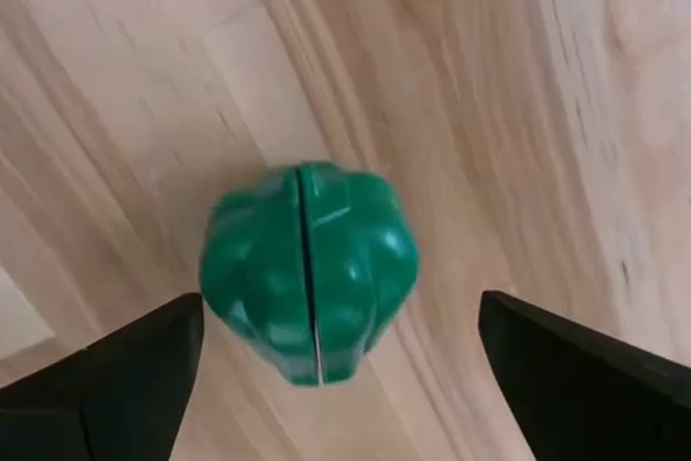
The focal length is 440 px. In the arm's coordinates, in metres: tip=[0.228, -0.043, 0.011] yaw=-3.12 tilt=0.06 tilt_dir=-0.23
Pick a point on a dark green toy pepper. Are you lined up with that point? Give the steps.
Dark green toy pepper: pixel (309, 269)
Spot straight below the gripper: (348, 309)
Offset right in the picture ≈ -0.009 m
Offset up in the picture ≈ 0.017 m
Picture right, in the arm's axes = (cos(yaw), sin(yaw)) = (cos(-3.12), sin(-3.12)) = (-1.000, -0.022)
Picture up, in the arm's axes = (-sin(yaw), cos(yaw)) = (0.022, -1.000)
Move = offset right × picture right + offset up × picture up = -0.009 × (-1.000, -0.022) + 0.017 × (0.022, -1.000) = (0.009, -0.017) m
Target = tip + move = (0.228, -0.043) + (0.009, -0.017) = (0.237, -0.060) m
Length of the move = √(0.009² + (-0.017)²) = 0.019 m
Lined up (within 0.02 m)? 0.019 < 0.02, so yes
